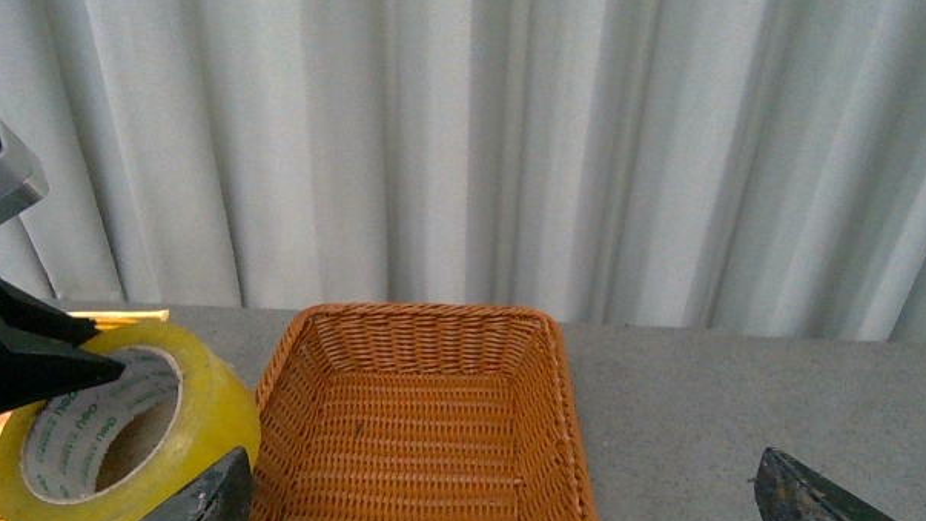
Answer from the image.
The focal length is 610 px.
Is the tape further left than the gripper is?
yes
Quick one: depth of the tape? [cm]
about 32.0 centimetres
